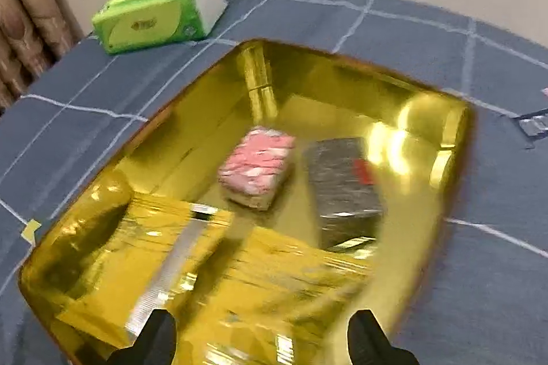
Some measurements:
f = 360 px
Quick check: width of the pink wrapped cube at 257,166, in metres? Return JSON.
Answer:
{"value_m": 0.037}
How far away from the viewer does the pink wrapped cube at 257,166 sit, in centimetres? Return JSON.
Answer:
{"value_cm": 20.6}
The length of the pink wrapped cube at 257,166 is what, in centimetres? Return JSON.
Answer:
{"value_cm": 5.3}
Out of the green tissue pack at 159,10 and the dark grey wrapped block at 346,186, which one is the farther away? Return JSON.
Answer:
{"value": "green tissue pack"}
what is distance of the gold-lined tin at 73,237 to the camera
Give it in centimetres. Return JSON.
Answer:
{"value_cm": 18.9}
